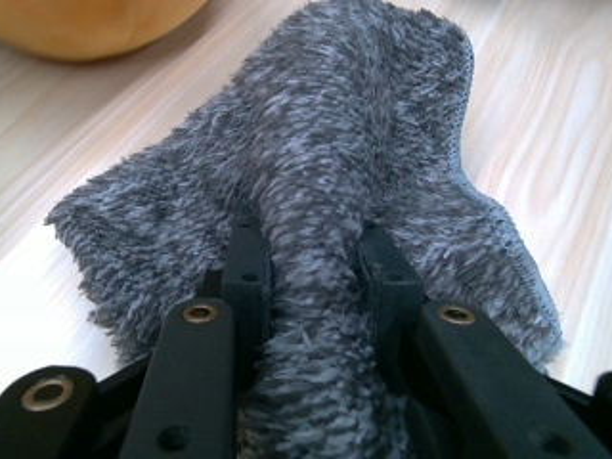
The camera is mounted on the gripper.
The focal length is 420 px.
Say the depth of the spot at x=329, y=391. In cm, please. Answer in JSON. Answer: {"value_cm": 7.6}
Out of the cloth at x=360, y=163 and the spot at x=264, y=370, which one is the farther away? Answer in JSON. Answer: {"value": "cloth at x=360, y=163"}
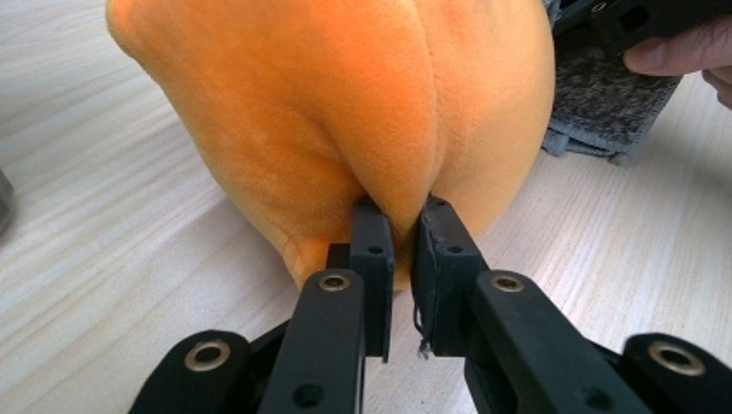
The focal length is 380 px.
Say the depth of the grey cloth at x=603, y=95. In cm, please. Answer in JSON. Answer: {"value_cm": 18.4}
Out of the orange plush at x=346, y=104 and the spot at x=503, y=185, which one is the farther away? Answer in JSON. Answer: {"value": "spot at x=503, y=185"}
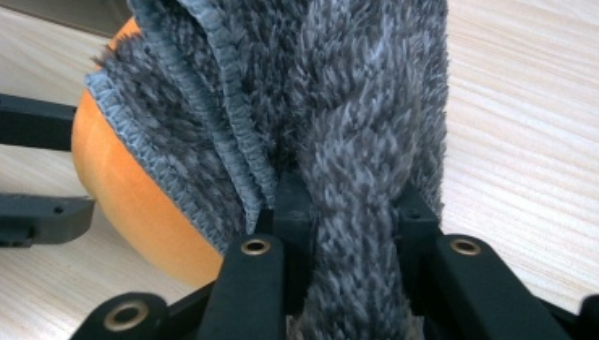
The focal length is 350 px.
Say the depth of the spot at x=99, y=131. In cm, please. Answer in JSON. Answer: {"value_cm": 11.8}
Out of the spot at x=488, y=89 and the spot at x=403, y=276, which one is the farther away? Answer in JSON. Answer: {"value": "spot at x=488, y=89"}
